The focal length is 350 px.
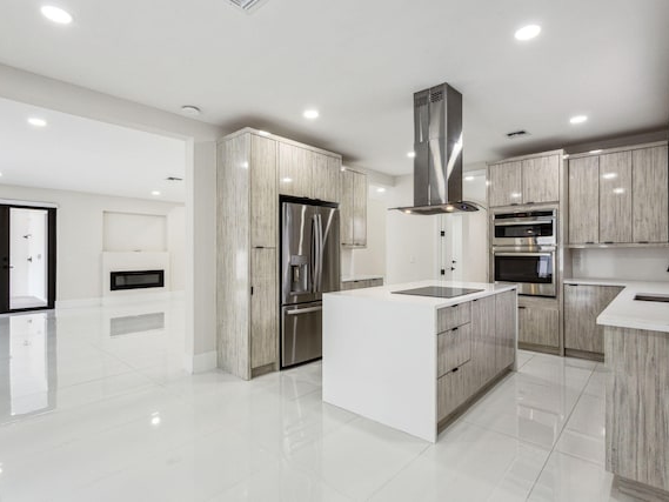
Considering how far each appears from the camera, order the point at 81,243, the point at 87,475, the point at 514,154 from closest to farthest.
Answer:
1. the point at 87,475
2. the point at 514,154
3. the point at 81,243

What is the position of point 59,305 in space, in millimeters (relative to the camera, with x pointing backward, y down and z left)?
(-7607, 1183, 6015)

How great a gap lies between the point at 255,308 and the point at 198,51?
2.24 meters

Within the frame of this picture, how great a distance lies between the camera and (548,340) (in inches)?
163

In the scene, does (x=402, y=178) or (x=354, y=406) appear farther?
(x=402, y=178)

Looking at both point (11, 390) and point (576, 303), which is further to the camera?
point (576, 303)

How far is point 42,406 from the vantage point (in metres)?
2.88

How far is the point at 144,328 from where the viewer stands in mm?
5755

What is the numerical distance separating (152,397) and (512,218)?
4418 millimetres

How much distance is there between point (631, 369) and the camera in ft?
5.81

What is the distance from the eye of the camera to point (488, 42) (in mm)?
2301

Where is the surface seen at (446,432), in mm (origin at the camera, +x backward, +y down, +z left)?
(-2399, 1251, -771)

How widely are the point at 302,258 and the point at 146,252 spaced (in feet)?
23.0

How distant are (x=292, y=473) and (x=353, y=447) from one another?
0.44 metres

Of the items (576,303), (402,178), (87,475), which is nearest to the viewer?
(87,475)

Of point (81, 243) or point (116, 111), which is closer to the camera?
point (116, 111)

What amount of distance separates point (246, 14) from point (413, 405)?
105 inches

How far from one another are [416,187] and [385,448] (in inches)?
82.2

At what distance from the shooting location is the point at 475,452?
2.17 m

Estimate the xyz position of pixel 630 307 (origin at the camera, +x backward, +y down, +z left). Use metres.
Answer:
(-2.15, 0.35, -1.84)

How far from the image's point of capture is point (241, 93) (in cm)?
307

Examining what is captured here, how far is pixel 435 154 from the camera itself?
2.99 metres

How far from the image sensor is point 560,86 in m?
2.90
